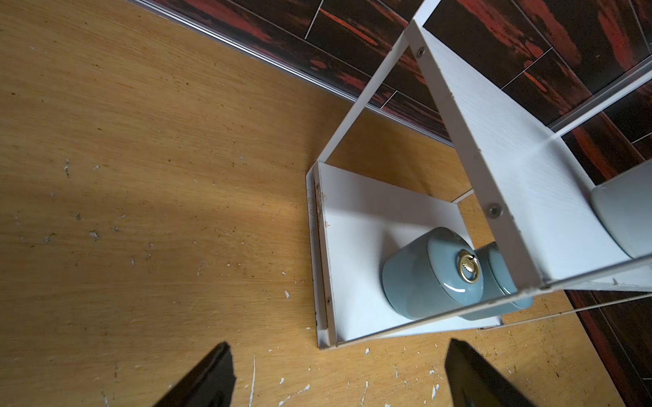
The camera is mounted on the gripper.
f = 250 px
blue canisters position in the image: (417, 283)
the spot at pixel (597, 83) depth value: 584 mm.
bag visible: Nope.
